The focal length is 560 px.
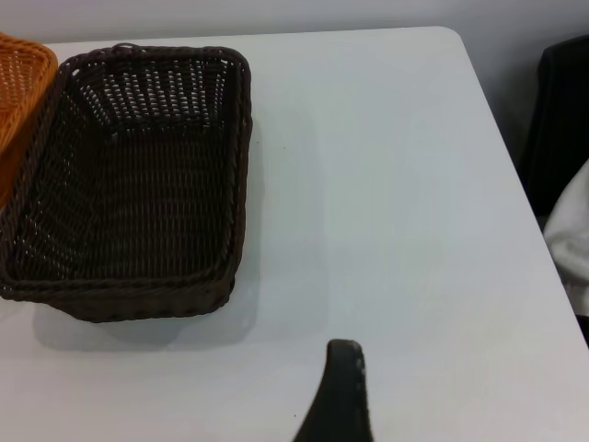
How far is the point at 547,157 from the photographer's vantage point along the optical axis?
76.3 cm

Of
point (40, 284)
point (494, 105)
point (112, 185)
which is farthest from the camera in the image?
point (494, 105)

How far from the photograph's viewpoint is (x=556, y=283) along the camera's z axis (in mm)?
533

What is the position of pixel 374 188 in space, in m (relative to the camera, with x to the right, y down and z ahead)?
(0.091, -0.041, 0.606)

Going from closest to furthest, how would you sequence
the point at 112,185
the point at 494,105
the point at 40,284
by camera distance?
the point at 40,284
the point at 112,185
the point at 494,105

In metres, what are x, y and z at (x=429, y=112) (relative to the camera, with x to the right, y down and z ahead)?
(0.167, -0.136, 0.674)

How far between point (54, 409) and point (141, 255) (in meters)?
0.157

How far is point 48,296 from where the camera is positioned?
1.427ft

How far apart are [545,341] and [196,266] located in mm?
326

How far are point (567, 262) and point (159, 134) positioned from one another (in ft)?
1.760

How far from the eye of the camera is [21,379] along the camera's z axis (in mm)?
485

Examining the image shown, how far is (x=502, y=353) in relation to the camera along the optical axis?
493 mm

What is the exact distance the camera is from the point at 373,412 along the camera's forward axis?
0.464 metres

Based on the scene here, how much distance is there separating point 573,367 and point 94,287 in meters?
0.405

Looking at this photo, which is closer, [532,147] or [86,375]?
[86,375]

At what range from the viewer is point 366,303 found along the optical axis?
523 millimetres

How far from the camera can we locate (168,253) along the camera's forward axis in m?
0.555

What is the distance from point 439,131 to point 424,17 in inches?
8.94

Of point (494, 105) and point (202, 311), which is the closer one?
point (202, 311)

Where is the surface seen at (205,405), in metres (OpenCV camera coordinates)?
(-0.070, 0.150, 0.470)

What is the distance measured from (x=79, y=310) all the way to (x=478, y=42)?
2.187 ft

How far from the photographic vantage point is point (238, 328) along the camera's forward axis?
512 mm
